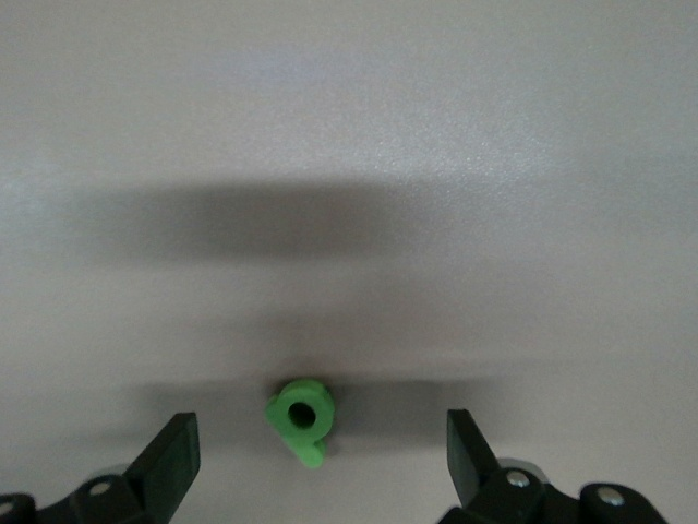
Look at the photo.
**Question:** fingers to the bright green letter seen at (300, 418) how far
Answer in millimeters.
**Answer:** ~11 millimeters

